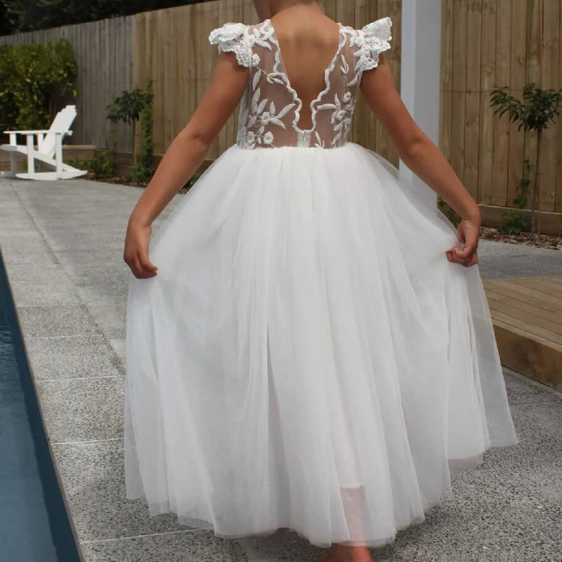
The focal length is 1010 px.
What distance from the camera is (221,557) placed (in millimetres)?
2155

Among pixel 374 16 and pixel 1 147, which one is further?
pixel 1 147

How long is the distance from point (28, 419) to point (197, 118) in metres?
2.15

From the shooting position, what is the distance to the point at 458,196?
2195 mm

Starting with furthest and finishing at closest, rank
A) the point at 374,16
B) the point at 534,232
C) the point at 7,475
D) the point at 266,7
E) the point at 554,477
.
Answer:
the point at 374,16, the point at 534,232, the point at 7,475, the point at 554,477, the point at 266,7

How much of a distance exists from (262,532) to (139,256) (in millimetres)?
605

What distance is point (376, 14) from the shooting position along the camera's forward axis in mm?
8078

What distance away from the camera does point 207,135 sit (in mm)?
2074

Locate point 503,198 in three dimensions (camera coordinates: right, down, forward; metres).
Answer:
(1.57, -0.58, 7.12)

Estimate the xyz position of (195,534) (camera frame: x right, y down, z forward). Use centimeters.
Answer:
(-19, 56, 228)

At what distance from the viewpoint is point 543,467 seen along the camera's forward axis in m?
2.68

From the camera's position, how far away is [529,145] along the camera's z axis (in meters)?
6.83

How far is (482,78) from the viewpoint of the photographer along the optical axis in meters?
7.19

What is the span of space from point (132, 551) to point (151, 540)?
0.07 meters

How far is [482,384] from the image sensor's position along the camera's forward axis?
2.32 meters

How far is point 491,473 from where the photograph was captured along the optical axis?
2648 millimetres

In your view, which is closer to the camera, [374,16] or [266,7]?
[266,7]

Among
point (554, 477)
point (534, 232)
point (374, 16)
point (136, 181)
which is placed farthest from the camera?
point (136, 181)

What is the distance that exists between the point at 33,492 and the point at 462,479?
52.4 inches

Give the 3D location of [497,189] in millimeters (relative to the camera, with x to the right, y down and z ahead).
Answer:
(1537, -649, 7148)

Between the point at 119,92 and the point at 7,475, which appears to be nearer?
the point at 7,475

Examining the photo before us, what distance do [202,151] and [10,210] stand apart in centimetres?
720

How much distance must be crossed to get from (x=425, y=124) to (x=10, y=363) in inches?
86.9
